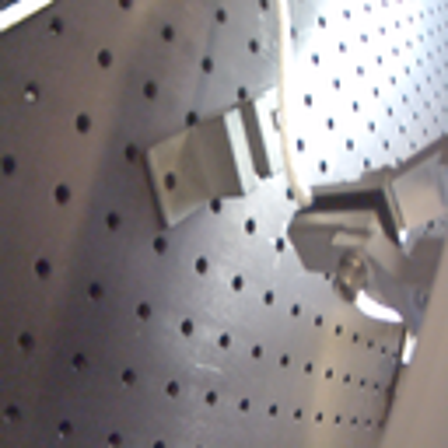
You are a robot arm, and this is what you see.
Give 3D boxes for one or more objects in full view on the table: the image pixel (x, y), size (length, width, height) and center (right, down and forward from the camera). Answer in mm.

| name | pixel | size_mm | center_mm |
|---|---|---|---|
| metal bracket | [225, 155] | [82, 29, 28] | [6, -27, 178] |

